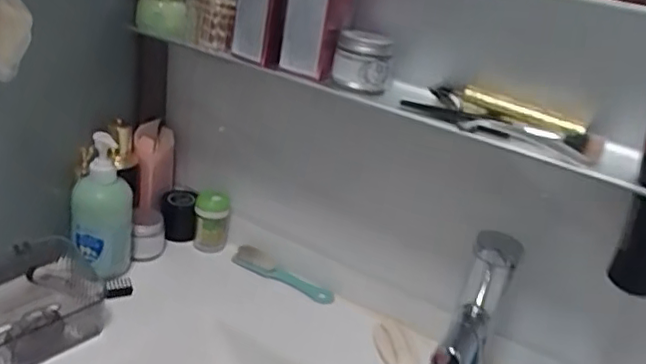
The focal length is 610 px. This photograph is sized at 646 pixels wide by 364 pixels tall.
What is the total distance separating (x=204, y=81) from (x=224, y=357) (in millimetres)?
343

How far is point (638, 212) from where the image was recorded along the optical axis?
0.51 meters

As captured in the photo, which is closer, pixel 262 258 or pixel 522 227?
pixel 522 227

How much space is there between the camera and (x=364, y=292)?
2.732ft

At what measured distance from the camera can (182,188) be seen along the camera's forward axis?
909 millimetres

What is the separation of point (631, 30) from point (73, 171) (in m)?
0.68

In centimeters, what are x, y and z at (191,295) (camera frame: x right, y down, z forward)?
(-17.0, 14.7, 79.1)

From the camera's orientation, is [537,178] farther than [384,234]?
No

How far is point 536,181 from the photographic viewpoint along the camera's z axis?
0.55 metres

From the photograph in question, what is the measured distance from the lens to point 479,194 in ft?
2.00

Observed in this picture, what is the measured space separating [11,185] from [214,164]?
256 millimetres

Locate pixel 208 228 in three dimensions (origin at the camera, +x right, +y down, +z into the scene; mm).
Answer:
(-161, 65, 857)

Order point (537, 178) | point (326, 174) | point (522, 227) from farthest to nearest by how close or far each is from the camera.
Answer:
point (326, 174), point (522, 227), point (537, 178)

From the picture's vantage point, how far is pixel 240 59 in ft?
2.19

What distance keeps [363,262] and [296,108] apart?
24.0 centimetres

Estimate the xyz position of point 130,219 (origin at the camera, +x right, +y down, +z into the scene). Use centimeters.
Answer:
(-25.0, 4.9, 79.3)

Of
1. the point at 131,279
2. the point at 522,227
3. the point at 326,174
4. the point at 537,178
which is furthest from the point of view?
the point at 131,279

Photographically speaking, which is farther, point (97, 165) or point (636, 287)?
point (97, 165)

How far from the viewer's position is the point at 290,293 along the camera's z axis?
817 millimetres

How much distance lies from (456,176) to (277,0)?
25.4 cm

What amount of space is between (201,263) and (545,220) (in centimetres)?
47.4

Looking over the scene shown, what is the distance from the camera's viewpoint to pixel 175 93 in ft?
2.73

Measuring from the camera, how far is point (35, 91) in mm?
790
